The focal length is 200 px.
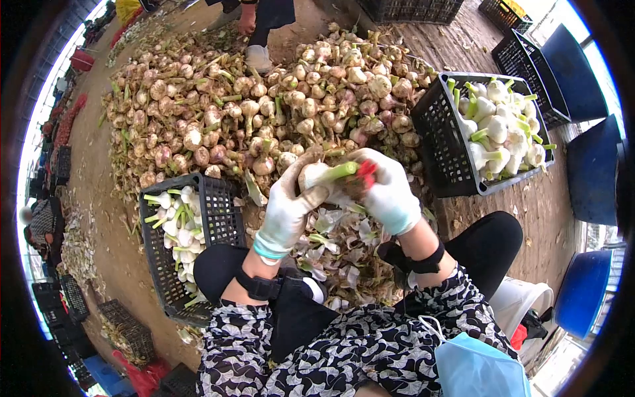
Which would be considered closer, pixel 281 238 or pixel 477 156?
pixel 281 238

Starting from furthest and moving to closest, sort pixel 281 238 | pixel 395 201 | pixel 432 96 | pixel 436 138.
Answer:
pixel 436 138 > pixel 432 96 > pixel 281 238 > pixel 395 201

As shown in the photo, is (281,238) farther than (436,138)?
No

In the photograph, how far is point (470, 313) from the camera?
187 millimetres

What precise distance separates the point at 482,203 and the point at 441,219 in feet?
0.564

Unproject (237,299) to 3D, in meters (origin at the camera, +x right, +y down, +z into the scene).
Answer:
(-0.120, 0.157, 0.247)

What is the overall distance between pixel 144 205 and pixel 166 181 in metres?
0.156

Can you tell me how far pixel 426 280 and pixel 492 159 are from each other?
30.3 cm

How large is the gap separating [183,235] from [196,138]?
0.942ft

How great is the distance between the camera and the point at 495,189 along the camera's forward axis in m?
0.322

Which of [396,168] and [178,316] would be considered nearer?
[396,168]

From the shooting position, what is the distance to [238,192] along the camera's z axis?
0.653 meters

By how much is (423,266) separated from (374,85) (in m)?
0.479

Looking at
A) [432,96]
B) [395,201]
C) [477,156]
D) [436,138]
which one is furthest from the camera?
[436,138]

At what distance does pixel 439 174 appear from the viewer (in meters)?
0.513

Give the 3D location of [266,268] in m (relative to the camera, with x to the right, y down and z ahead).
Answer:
(-0.076, 0.110, 0.265)

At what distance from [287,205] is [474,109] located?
48.9cm

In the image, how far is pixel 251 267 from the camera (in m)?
0.262

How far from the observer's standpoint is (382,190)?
0.232m

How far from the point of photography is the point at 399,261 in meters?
0.277

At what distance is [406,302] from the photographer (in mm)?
372

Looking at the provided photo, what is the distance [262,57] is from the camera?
628 millimetres

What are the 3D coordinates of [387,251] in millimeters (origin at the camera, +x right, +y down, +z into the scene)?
(105, 95, 299)
